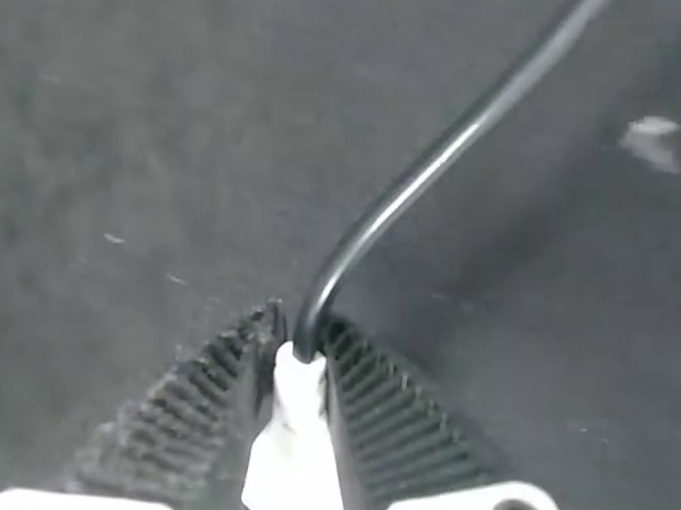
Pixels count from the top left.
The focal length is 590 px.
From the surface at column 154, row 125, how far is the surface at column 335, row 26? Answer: about 4.7 cm
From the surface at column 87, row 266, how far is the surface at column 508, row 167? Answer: about 10.4 cm
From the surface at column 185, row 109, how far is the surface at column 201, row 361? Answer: about 6.2 cm
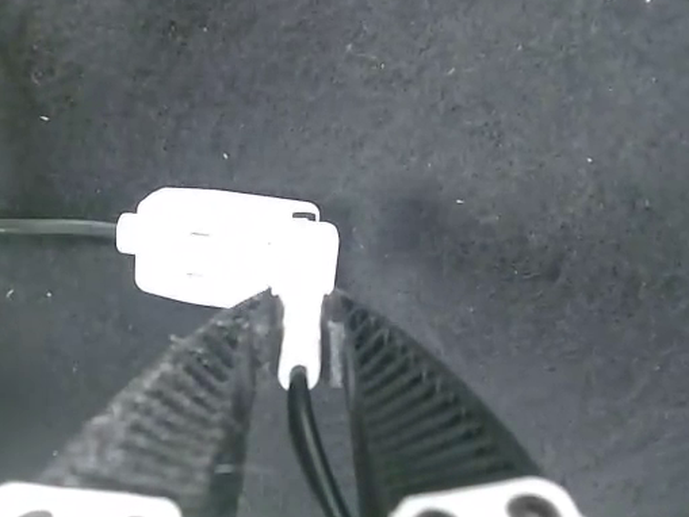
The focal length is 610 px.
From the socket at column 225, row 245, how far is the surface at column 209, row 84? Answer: about 4.5 cm
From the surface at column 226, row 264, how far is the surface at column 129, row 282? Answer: about 4.2 cm
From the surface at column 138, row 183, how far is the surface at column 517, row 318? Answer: about 12.0 cm
